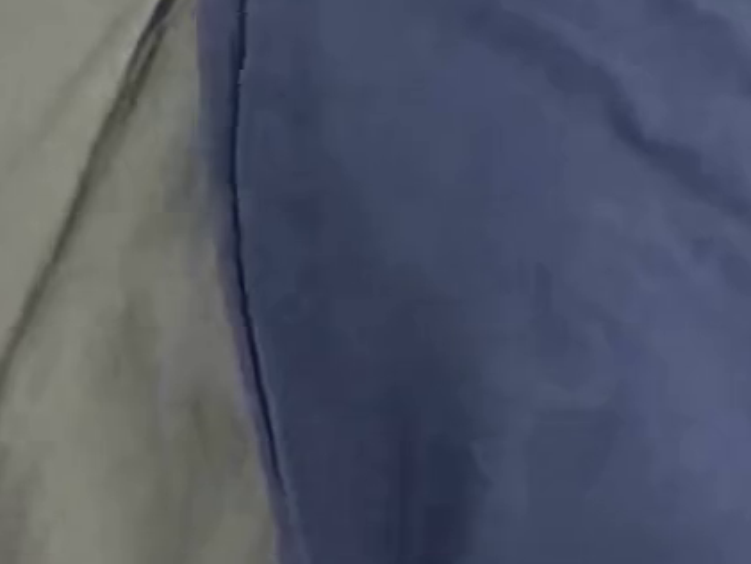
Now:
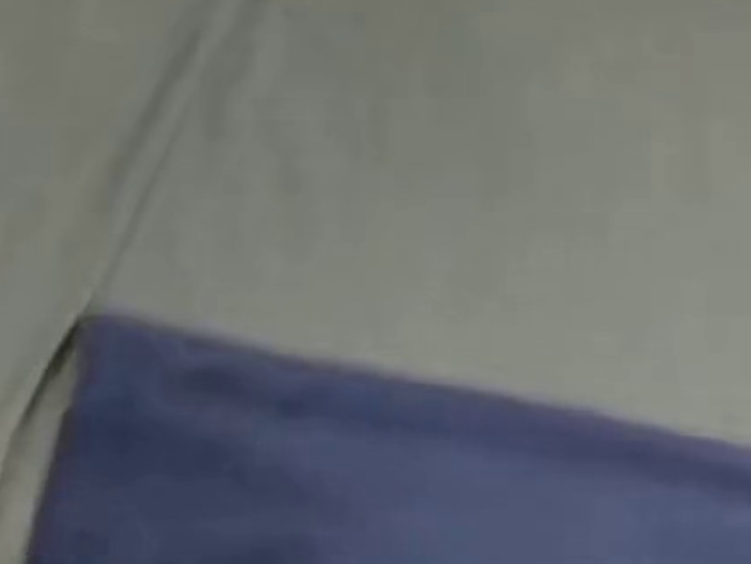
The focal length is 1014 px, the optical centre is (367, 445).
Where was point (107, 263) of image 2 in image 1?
out of view
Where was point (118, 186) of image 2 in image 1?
out of view
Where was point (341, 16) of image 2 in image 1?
out of view
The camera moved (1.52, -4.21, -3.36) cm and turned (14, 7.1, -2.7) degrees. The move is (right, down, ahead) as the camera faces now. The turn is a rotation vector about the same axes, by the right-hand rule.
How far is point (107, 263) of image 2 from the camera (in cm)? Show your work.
Match in image 1: out of view, so can't triangulate
Estimated depth ≈ 35.2 cm
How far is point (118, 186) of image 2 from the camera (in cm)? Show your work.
Match in image 1: out of view, so can't triangulate
Estimated depth ≈ 38.1 cm
